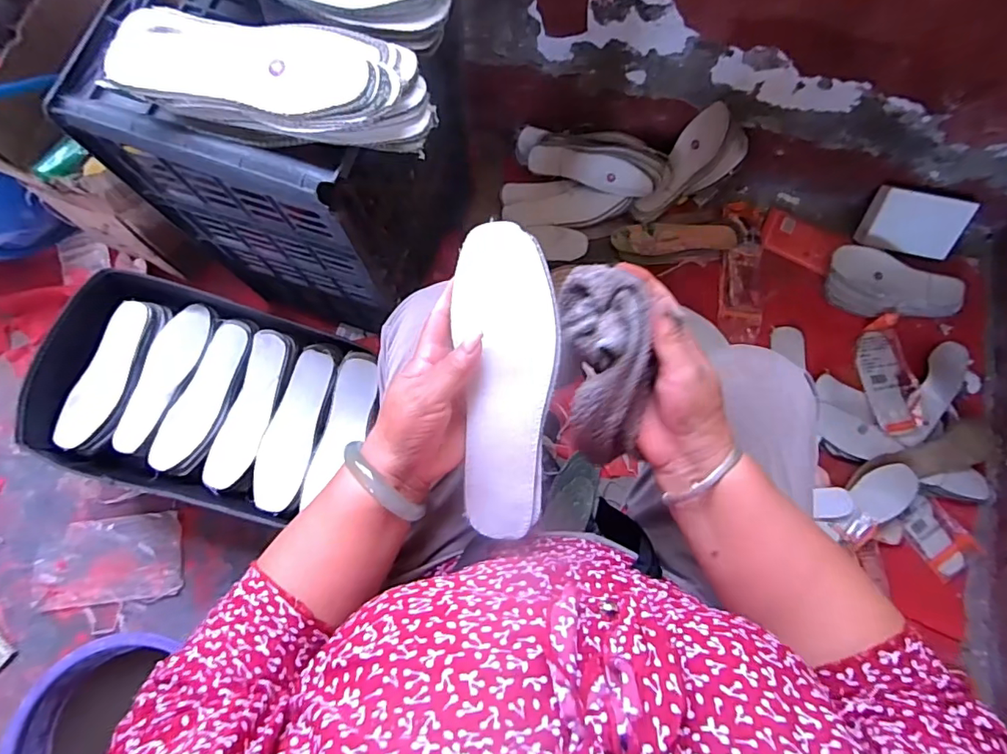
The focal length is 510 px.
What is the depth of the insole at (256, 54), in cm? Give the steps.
Endpoints: (106, 51), (370, 80)
Real size ~ 22.3 cm
Size in pixels = sqrt((370 - 106)**2 + (80 - 51)**2) = 266 px
Distance = focal length * real size / size in pixels = 510 * 22.3 / 266 = 42.8 cm
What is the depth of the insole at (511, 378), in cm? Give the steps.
Endpoints: (505, 220), (505, 539)
Real size ~ 23.1 cm
Size in pixels = 539 - 220 = 319 px
Distance = focal length * real size / size in pixels = 510 * 23.1 / 319 = 36.9 cm
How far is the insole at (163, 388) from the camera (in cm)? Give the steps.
Endpoints: (198, 304), (127, 454)
Real size ~ 24.2 cm
Size in pixels = sqrt((198 - 127)**2 + (454 - 304)**2) = 166 px
Distance = focal length * real size / size in pixels = 510 * 24.2 / 166 = 74.3 cm
